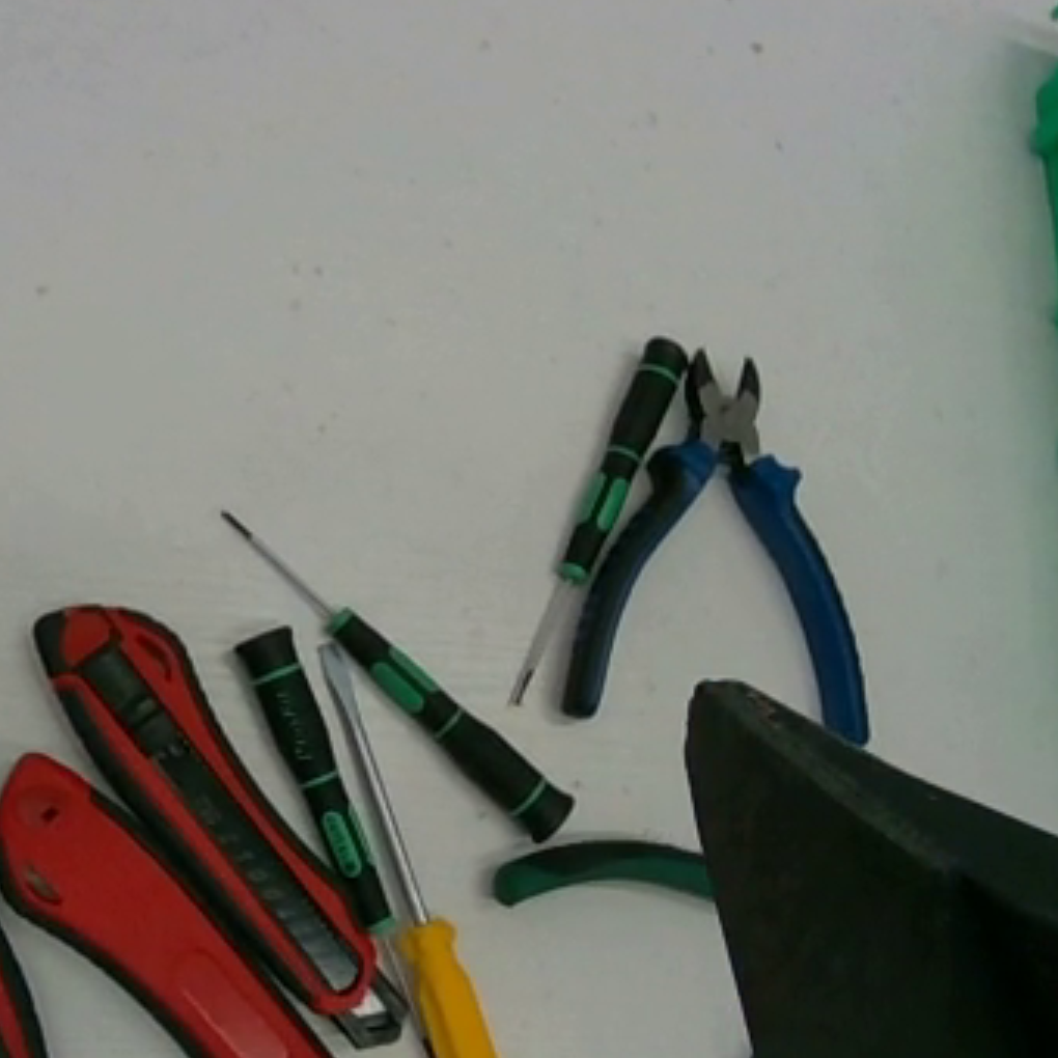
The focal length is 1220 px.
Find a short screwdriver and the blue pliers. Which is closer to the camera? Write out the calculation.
Short screwdriver: pixel (486, 757), depth: about 38.1 cm
Blue pliers: pixel (720, 415), depth: about 43.7 cm
Comparison: 38.1 < 43.7
Closer: short screwdriver
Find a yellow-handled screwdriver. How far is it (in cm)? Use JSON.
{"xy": [452, 1012], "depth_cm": 35.8}
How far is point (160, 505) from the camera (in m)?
0.382
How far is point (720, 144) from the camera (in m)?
0.487
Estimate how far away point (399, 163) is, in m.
0.439
